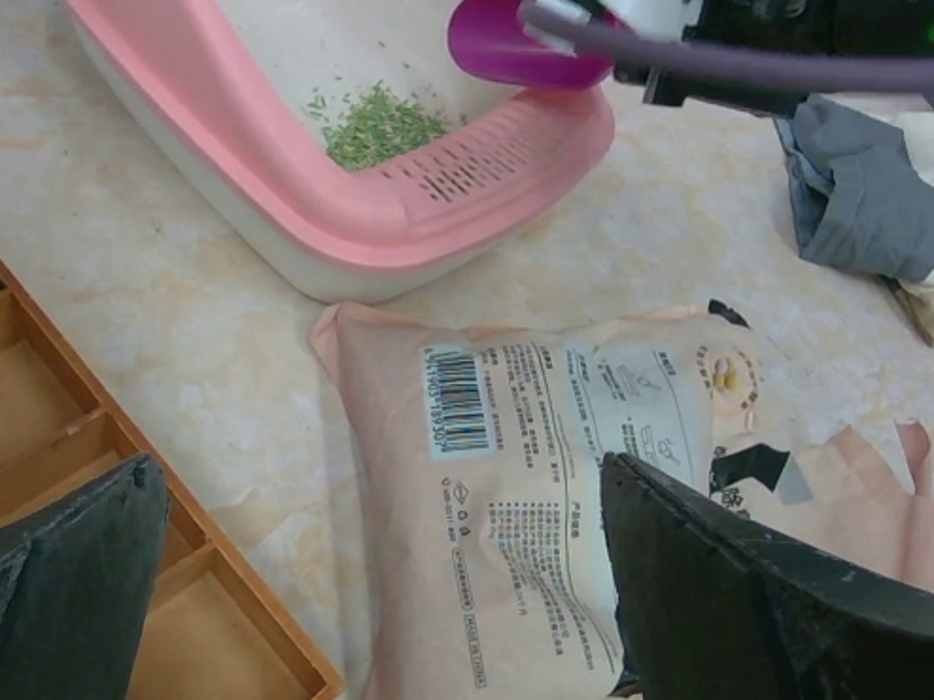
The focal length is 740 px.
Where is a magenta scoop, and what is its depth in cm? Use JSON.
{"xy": [490, 46], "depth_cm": 45.7}
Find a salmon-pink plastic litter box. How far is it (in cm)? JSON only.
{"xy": [216, 25], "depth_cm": 38.3}
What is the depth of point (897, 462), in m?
0.516
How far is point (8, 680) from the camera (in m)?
0.087
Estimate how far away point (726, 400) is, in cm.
42.3
